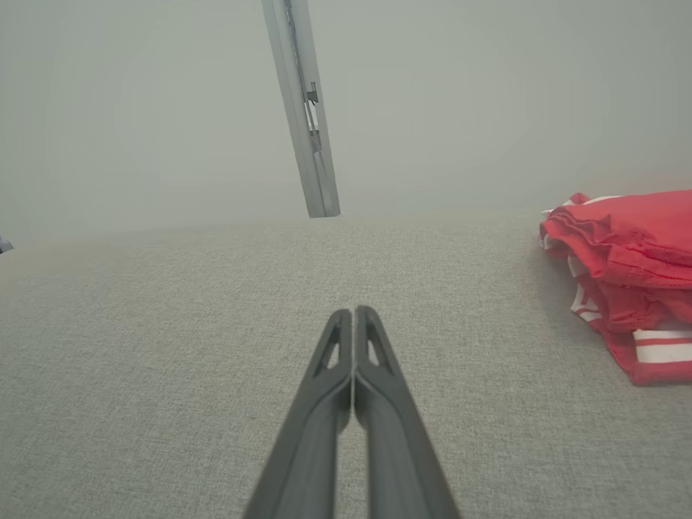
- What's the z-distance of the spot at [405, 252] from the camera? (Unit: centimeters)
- 35.2 cm
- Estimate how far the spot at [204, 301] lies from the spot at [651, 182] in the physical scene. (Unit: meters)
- 0.750 m
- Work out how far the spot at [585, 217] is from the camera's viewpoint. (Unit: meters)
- 0.228 m
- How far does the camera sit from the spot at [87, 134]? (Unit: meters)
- 0.831 m
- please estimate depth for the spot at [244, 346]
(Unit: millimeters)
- 258 mm
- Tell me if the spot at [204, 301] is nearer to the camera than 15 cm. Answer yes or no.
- no
